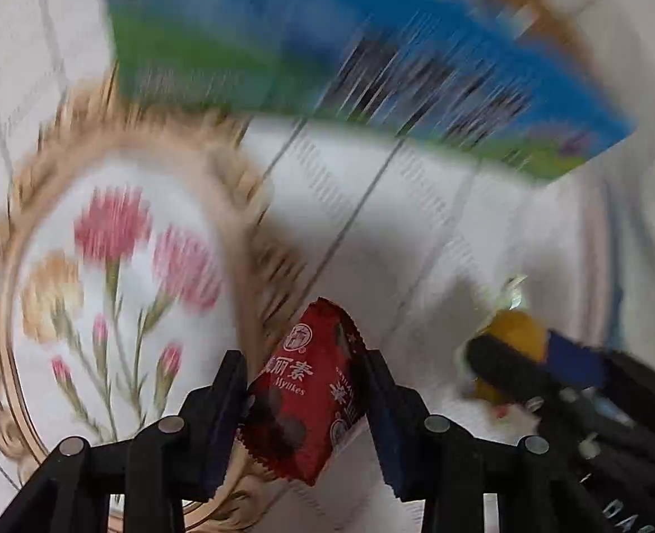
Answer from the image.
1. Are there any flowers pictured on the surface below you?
Yes, there are flowers pictured inside an oval frame design.
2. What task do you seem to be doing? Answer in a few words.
Picking up or moving a small red packet.
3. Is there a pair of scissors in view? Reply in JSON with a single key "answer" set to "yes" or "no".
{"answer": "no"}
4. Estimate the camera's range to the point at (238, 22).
13.4cm.
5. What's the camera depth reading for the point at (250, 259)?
21.9cm.
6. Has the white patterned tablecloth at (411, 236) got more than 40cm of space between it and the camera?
No.
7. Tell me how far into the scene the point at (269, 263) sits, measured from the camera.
22.3cm.
